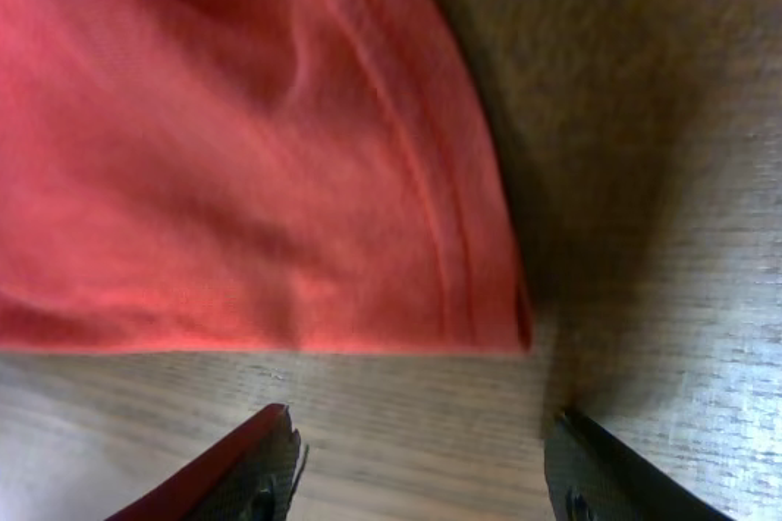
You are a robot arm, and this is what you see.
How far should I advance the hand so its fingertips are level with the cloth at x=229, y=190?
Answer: 1.1 in
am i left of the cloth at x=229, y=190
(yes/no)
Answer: No
